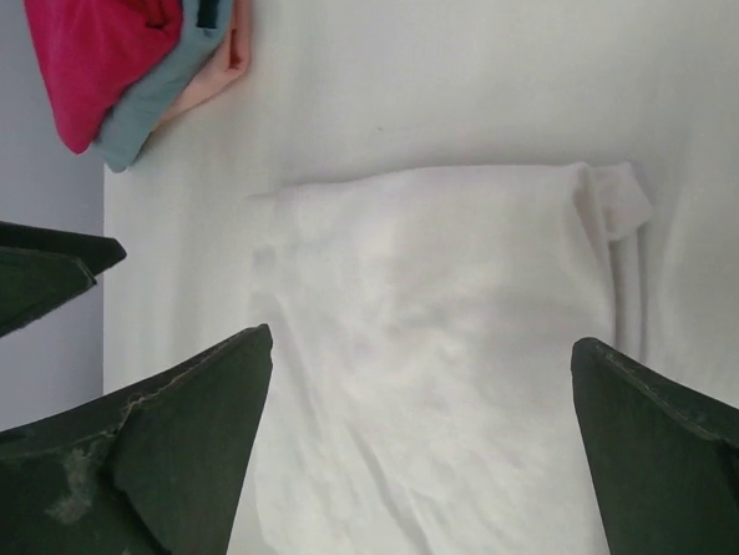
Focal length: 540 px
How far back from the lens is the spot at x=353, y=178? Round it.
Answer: 31 cm
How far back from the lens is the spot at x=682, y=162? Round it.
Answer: 17 cm
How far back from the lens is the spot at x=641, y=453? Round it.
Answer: 10 cm
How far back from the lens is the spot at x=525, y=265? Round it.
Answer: 19 cm
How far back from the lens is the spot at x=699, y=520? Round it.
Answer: 7 cm
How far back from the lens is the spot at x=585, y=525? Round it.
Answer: 19 cm
